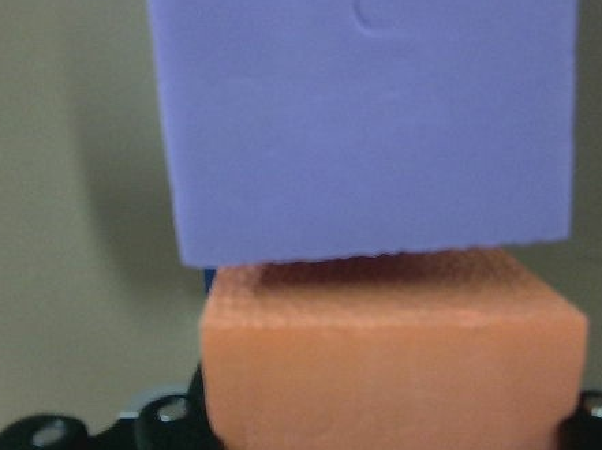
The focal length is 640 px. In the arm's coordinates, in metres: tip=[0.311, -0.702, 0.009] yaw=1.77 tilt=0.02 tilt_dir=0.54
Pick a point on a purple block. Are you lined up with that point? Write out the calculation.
Purple block: at (365, 22)
Where the gripper would land: (362, 345)
Gap right in the picture ≈ -0.002 m
Gap up in the picture ≈ 0.076 m
Picture right, in the arm's axes = (cos(yaw), sin(yaw)) = (cos(1.77), sin(1.77)) = (-0.198, 0.980)
Picture up, in the arm's axes = (-sin(yaw), cos(yaw)) = (-0.980, -0.198)
Move = gap right · picture right + gap up · picture up = -0.002 · (-0.198, 0.980) + 0.076 · (-0.980, -0.198) = (-0.074, -0.017) m
Target = tip + move = (0.311, -0.702) + (-0.074, -0.017) = (0.237, -0.719) m
Distance to move = √((-0.074)² + (-0.017)²) = 0.076 m
Lined up (within 0.02 m)? 0.076 ≥ 0.02, so no
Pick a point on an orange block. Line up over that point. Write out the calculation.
Orange block: at (389, 386)
Where the gripper would land: (362, 345)
Gap right in the picture ≈ 0.001 m
Gap up in the picture ≈ 0.021 m (as if seen from straight overhead; perspective puts the point's pixel below the landing spot)
Picture right, in the arm's axes = (cos(yaw), sin(yaw)) = (cos(1.77), sin(1.77)) = (-0.198, 0.980)
Picture up, in the arm's axes = (-sin(yaw), cos(yaw)) = (-0.980, -0.198)
Move = gap right · picture right + gap up · picture up = 0.001 · (-0.198, 0.980) + 0.021 · (-0.980, -0.198) = (-0.021, -0.003) m
Target = tip + move = (0.311, -0.702) + (-0.021, -0.003) = (0.290, -0.705) m
Distance to move = √((-0.021)² + (-0.003)²) = 0.021 m
Lined up before the move (within 0.02 m)? 0.021 ≥ 0.02, so no
